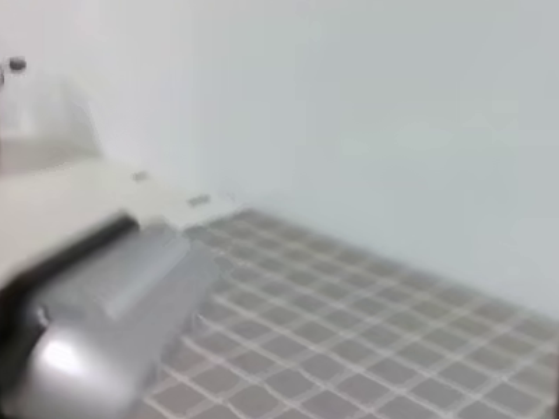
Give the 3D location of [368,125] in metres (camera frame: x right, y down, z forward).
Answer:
(0.099, -0.095, 0.942)

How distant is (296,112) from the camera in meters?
1.023

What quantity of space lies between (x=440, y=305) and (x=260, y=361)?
215 mm

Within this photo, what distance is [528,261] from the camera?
831 mm

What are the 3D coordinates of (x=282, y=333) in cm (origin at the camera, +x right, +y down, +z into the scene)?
(0.3, 11.6, 79.7)

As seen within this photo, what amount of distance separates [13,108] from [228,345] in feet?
3.124

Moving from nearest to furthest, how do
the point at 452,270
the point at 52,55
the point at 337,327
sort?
the point at 337,327 < the point at 452,270 < the point at 52,55

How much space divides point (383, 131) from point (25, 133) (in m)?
0.822

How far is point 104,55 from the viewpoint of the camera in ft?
4.280

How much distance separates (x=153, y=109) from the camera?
4.090 ft

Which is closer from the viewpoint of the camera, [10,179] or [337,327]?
[337,327]

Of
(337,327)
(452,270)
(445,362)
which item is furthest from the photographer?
(452,270)

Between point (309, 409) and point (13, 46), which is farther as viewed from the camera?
point (13, 46)

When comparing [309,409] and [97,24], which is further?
[97,24]

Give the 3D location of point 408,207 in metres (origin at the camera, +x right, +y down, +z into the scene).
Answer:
(0.142, -0.002, 0.929)

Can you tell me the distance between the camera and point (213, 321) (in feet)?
2.686

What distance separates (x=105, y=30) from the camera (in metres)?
1.285

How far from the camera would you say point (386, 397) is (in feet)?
2.273

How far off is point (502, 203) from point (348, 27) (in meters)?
0.259

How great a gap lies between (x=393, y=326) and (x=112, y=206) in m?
0.487

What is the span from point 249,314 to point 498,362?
0.241 metres

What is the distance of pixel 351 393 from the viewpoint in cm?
69.9

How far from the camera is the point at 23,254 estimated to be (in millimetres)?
988
